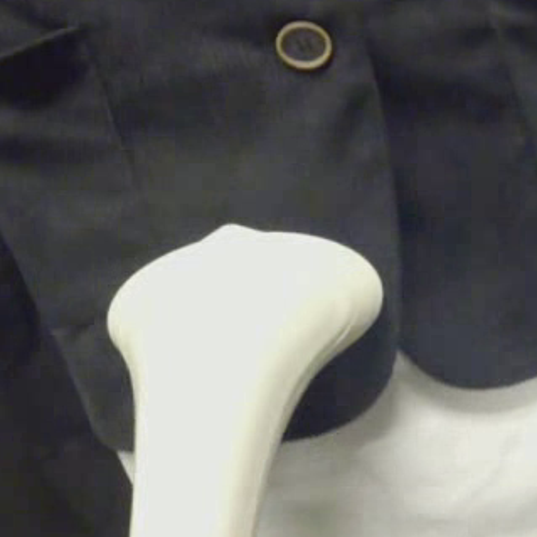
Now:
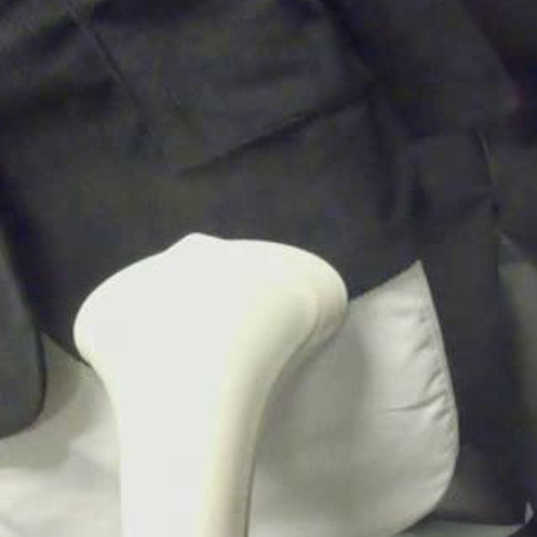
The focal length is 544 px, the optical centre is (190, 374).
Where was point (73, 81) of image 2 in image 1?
[483, 87]
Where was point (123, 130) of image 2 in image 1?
[516, 148]
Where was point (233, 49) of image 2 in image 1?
out of view
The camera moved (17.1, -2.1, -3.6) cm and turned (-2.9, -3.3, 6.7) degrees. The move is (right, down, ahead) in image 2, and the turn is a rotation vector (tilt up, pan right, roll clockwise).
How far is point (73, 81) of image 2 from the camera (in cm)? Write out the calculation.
In image 1: (483, 87)
Lens distortion: too large to triangulate
Depth by eye ≈ 19.9 cm
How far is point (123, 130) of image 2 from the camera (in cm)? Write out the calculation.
In image 1: (516, 148)
Lens distortion: too large to triangulate
Depth by eye ≈ 21.1 cm
